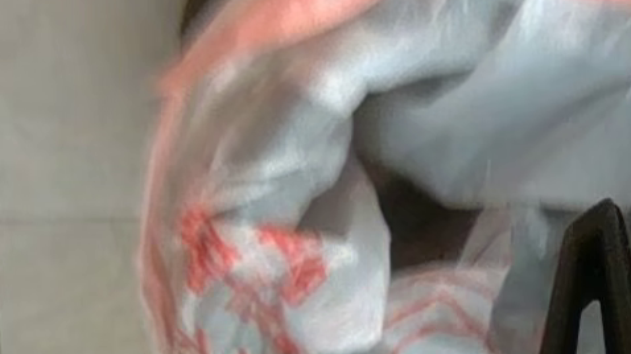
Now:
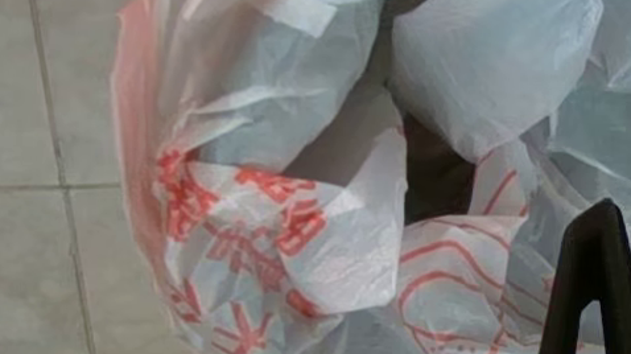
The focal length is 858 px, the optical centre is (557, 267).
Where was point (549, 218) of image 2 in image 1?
[502, 266]
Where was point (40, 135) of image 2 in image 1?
out of view
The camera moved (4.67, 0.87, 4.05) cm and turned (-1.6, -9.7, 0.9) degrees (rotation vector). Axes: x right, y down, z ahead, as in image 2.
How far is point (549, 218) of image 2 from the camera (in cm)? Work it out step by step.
Match in image 1: (502, 266)
Lens distortion: small
Without the rotation = (502, 266) rotated by (1.6, 9.7, -0.9) degrees = (647, 242)
Disparity in x = 647 - 549 = 98 px
Pixels from centre = 647 - 557 = 90 px
Depth = (focal length · move right - pixels from centre · move ahead) / disparity = (858 · 4.67 - 90 · 4.05) / 98 = (4006.86 - 364.5) / 98 = 3642.36 / 98 = 37.2 cm
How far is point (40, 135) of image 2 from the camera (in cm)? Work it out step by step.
Match in image 1: out of view, so can't triangulate
Depth ≈ 48.3 cm
